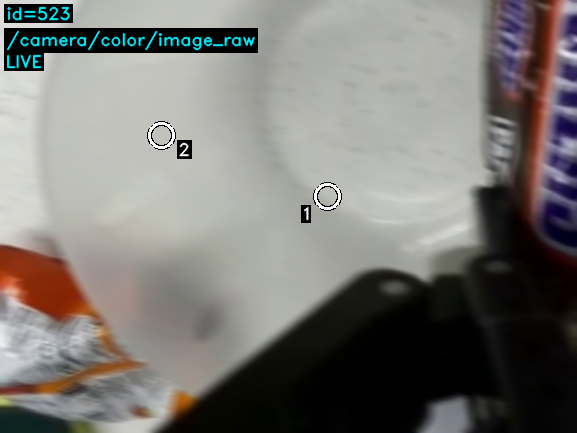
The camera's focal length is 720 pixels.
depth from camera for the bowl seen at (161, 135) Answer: About 11.6 inches from the camera.
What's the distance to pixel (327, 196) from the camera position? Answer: Roughly 12.8 inches.
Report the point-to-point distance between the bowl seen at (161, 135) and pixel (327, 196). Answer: ~3.0 inches
